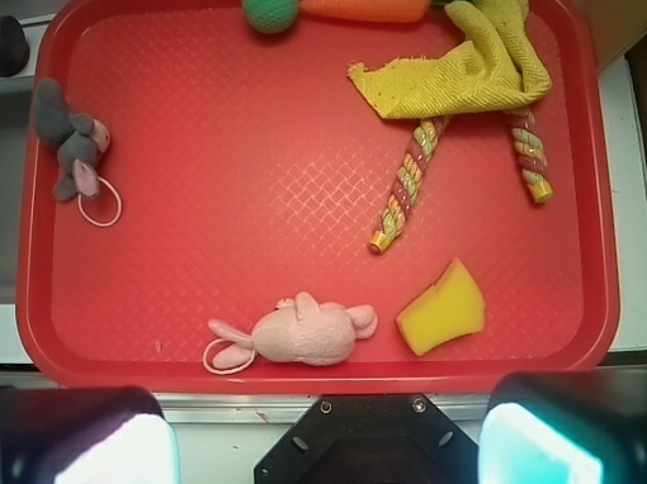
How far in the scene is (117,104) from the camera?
31.9cm

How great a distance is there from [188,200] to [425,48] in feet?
0.696

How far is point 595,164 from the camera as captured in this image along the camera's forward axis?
0.951 feet

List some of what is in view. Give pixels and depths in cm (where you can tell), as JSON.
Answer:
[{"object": "cloth", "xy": [468, 65], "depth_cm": 29.1}, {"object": "tray", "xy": [248, 142], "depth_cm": 31.3}, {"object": "rope toy", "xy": [405, 185]}, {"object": "carrot", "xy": [367, 0], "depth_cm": 30.8}]

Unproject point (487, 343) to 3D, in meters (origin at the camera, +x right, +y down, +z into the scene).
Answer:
(0.114, 0.071, 0.287)

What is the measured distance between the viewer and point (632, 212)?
0.997 feet

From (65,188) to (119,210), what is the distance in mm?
47

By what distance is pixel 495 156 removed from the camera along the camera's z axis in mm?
306

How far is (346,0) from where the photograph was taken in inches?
12.22

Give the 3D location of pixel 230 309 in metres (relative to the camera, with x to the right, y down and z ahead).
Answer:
(-0.066, 0.048, 0.295)

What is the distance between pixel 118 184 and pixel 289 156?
0.131 meters

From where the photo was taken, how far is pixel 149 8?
329 millimetres

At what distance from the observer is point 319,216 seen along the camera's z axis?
30.4 cm

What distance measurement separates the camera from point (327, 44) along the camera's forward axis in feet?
1.061

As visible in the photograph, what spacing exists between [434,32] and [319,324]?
238 millimetres
